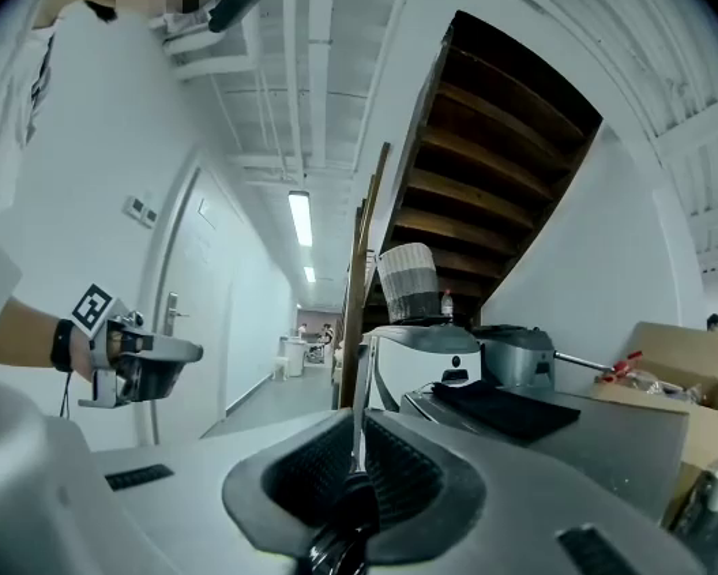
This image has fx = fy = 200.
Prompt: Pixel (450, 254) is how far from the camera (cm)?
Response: 167.3cm

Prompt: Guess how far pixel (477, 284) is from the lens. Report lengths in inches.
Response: 76.1in

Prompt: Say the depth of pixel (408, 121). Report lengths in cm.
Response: 115.9cm

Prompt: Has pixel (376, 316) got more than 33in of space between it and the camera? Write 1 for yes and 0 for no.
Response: 1

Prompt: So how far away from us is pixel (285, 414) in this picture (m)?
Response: 2.003m

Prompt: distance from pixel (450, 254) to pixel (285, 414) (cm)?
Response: 238.6cm

